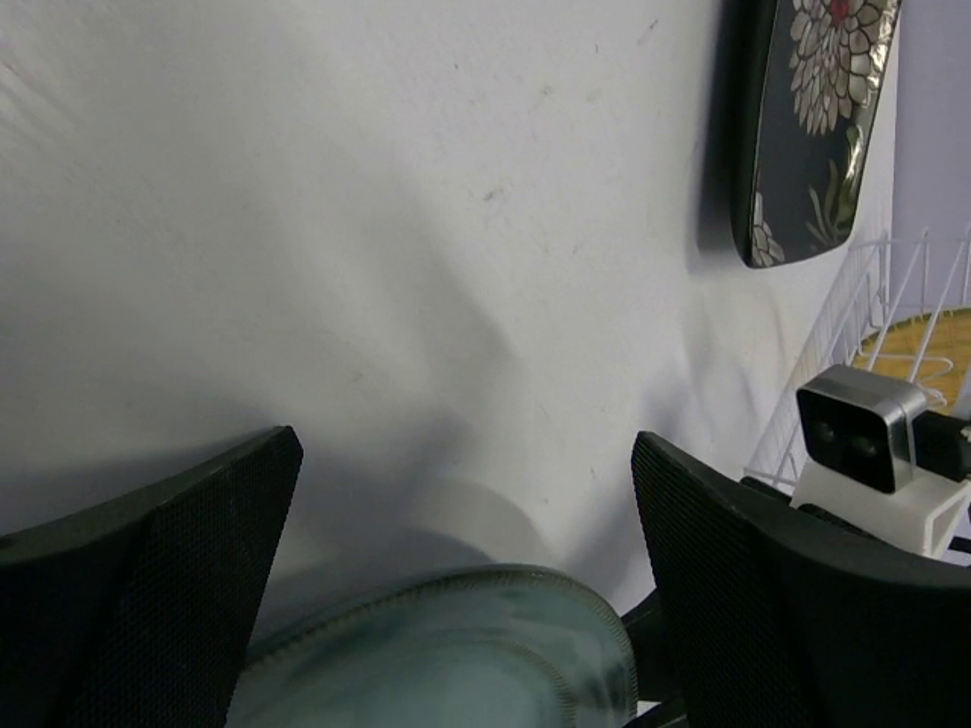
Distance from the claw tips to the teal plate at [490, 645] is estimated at 84 millimeters.
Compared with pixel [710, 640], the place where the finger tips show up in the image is higher.
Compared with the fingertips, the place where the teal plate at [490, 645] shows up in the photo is lower.
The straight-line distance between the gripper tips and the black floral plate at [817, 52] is 321 millimeters.
